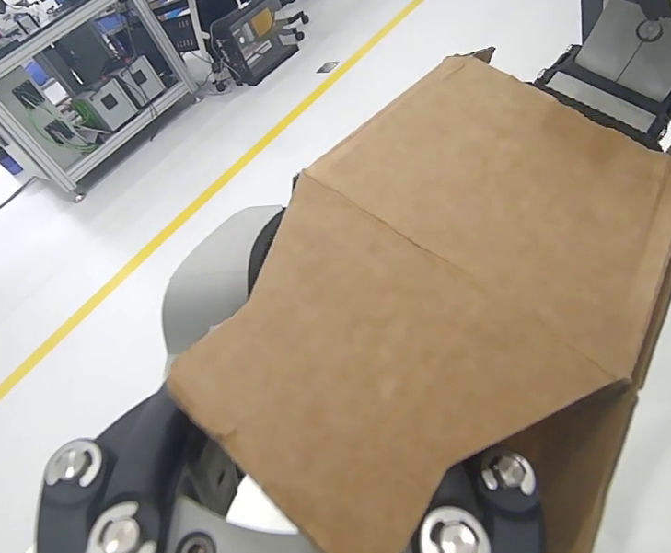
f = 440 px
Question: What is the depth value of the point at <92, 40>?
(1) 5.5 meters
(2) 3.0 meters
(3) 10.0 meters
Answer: 2

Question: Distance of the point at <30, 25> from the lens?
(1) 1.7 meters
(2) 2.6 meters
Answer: 2

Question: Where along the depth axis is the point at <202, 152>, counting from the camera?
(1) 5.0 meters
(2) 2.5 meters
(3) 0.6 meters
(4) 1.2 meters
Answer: 2

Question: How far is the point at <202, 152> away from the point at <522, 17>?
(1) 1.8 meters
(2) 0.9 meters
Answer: 1

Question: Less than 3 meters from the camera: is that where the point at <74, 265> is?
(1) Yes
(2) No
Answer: 1

